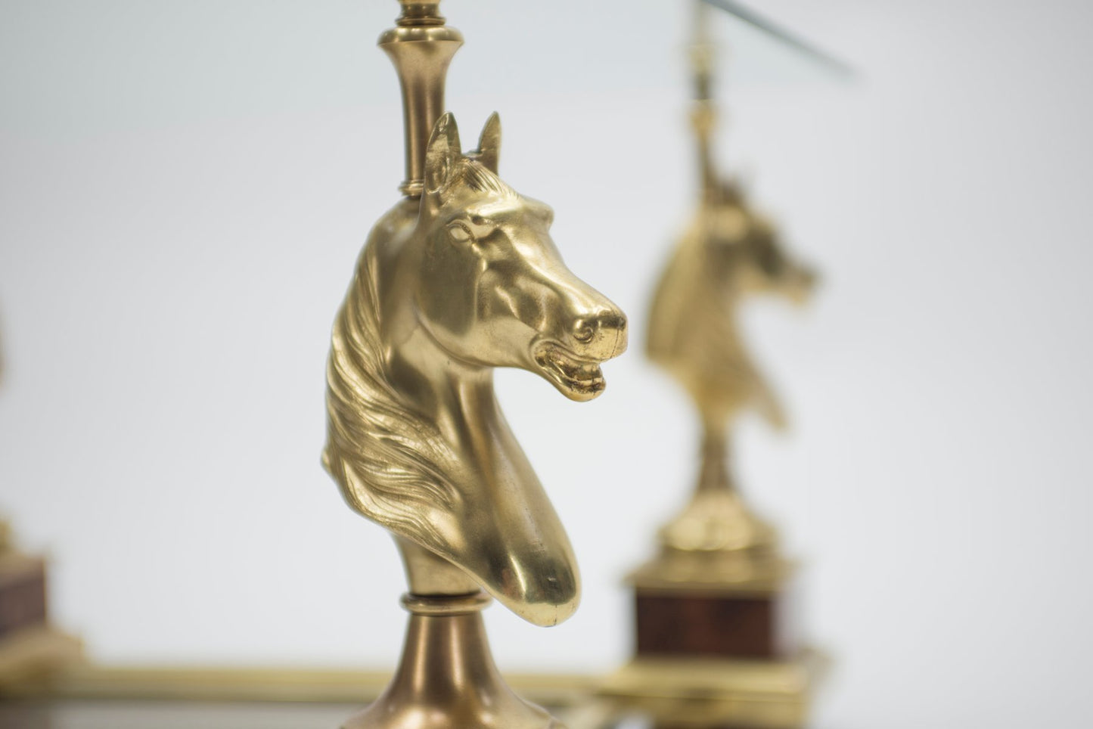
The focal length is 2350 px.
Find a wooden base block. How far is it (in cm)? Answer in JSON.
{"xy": [712, 625], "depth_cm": 112.5}
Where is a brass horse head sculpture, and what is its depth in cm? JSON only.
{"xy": [442, 380], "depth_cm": 69.0}
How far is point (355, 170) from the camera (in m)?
0.94
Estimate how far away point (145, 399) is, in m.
1.09
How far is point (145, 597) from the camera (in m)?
1.11
